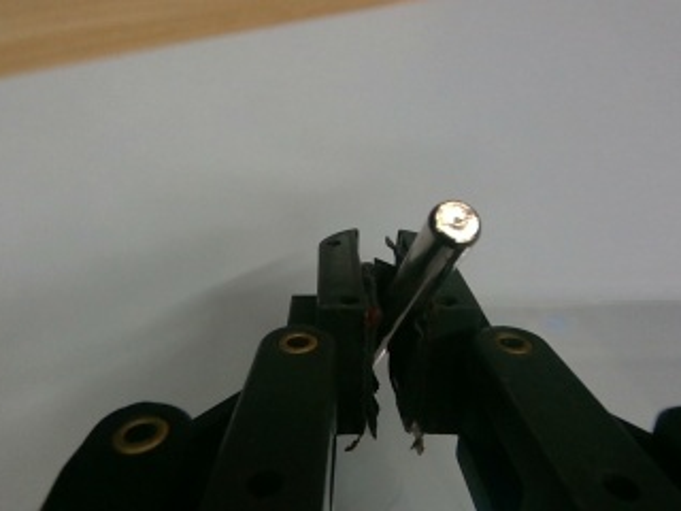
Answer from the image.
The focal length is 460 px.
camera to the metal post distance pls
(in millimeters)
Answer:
65 millimeters
